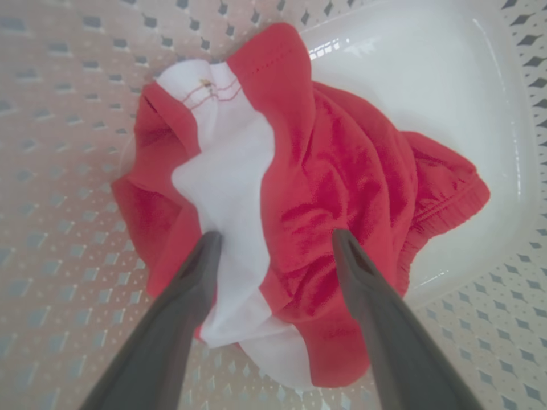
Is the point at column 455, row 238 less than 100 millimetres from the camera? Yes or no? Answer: No.
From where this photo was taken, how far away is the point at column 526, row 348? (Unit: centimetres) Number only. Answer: 14.6
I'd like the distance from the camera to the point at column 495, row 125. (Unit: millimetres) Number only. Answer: 161
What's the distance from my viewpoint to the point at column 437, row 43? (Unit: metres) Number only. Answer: 0.148
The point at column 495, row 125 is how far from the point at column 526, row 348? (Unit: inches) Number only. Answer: 5.1
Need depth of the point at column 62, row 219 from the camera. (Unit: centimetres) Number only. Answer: 11.8
